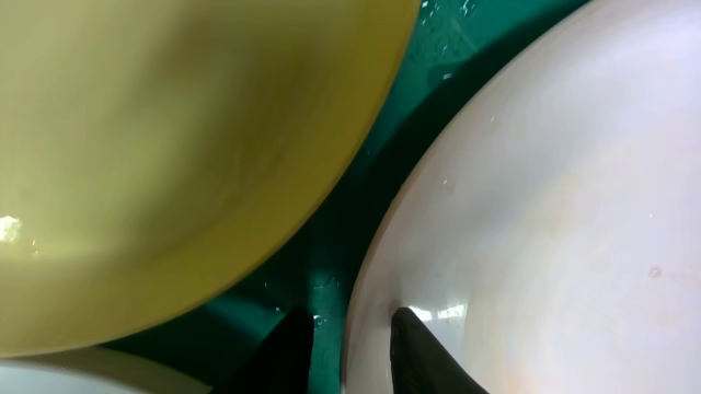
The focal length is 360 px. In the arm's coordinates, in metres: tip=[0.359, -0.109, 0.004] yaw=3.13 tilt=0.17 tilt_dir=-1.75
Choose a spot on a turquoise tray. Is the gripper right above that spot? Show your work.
Turquoise tray: pixel (362, 187)
Spot straight below the gripper: (348, 323)
Error right in the image ≈ 0.004 m
Error up in the image ≈ 0.036 m
Image right, in the arm's axes = (cos(yaw), sin(yaw)) = (cos(3.13), sin(3.13)) = (-1.000, 0.012)
Image up, in the arm's axes = (-sin(yaw), cos(yaw)) = (-0.012, -1.000)
Move = error right * image right + error up * image up = 0.004 * (-1.000, 0.012) + 0.036 * (-0.012, -1.000) = (-0.004, -0.036) m
Goal = tip + move = (0.359, -0.109) + (-0.004, -0.036) = (0.355, -0.145) m
Distance to move = sqrt((-0.004)^2 + (-0.036)^2) = 0.036 m
Lined up (within 0.02 m)? 0.036 >= 0.02, so no
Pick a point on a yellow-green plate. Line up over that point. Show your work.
Yellow-green plate: pixel (164, 142)
Spot straight below the gripper: (348, 323)
Error right in the image ≈ -0.045 m
Error up in the image ≈ 0.047 m
Image right, in the arm's axes = (cos(yaw), sin(yaw)) = (cos(3.13), sin(3.13)) = (-1.000, 0.012)
Image up, in the arm's axes = (-sin(yaw), cos(yaw)) = (-0.012, -1.000)
Move = error right * image right + error up * image up = -0.045 * (-1.000, 0.012) + 0.047 * (-0.012, -1.000) = (0.044, -0.048) m
Goal = tip + move = (0.359, -0.109) + (0.044, -0.048) = (0.403, -0.157) m
Distance to move = sqrt(0.044^2 + (-0.048)^2) = 0.065 m
Lined up to begin with (within 0.02 m)? 0.065 >= 0.02, so no
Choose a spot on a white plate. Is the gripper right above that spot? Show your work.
White plate: pixel (548, 219)
Spot straight below the gripper: (348, 323)
Error right in the image ≈ 0.053 m
Error up in the image ≈ 0.028 m
Image right, in the arm's axes = (cos(yaw), sin(yaw)) = (cos(3.13), sin(3.13)) = (-1.000, 0.012)
Image up, in the arm's axes = (-sin(yaw), cos(yaw)) = (-0.012, -1.000)
Move = error right * image right + error up * image up = 0.053 * (-1.000, 0.012) + 0.028 * (-0.012, -1.000) = (-0.053, -0.027) m
Goal = tip + move = (0.359, -0.109) + (-0.053, -0.027) = (0.306, -0.136) m
Distance to move = sqrt((-0.053)^2 + (-0.027)^2) = 0.059 m
Lined up (within 0.02 m)? 0.059 >= 0.02, so no
